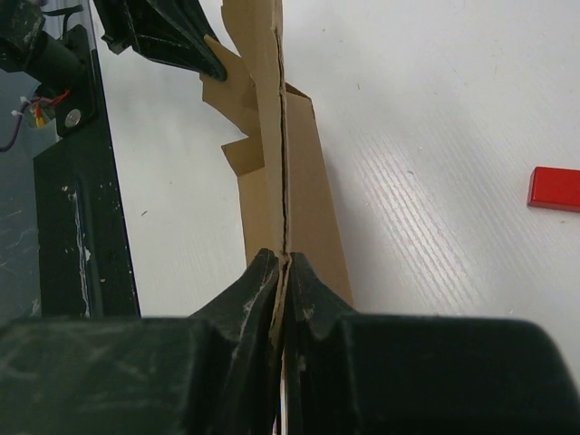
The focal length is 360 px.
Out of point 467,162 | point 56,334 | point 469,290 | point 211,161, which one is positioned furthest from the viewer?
point 211,161

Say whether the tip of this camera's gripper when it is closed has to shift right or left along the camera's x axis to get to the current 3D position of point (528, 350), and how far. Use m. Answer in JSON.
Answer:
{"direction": "right", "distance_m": 0.025}

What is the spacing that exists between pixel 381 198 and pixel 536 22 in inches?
8.15

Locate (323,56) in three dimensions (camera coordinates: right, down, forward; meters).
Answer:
(0.039, -0.170, 0.382)

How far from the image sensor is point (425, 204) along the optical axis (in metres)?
0.299

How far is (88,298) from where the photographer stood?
1.306ft

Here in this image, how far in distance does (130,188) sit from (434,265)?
0.346m

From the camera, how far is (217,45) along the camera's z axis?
0.294m

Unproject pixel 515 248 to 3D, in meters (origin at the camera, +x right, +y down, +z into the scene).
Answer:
(0.172, 0.026, 0.267)

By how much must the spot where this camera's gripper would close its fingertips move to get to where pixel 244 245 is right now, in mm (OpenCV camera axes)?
(-40, 11, 201)

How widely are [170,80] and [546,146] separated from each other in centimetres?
41.6

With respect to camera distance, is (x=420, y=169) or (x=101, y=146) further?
(x=101, y=146)

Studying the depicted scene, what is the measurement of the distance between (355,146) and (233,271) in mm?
168

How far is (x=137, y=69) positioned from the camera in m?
0.489

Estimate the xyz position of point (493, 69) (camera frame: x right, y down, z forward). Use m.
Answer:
(0.182, -0.129, 0.312)

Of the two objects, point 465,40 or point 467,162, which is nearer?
point 467,162

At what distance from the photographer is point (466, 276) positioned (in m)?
0.273

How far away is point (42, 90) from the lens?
0.549 m

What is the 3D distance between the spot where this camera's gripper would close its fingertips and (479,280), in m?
0.193

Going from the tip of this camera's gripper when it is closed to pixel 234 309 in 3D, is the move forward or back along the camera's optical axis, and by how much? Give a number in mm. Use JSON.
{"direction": "back", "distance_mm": 66}

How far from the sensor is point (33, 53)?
18.00 inches

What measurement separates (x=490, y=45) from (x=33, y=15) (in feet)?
1.713

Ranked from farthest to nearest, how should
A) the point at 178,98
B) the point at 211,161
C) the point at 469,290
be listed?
the point at 178,98 → the point at 211,161 → the point at 469,290

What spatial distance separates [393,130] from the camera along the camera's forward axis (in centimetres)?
32.9

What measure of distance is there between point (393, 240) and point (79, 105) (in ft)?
1.529

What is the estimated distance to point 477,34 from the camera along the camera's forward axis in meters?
0.327

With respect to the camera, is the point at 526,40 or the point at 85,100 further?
the point at 85,100
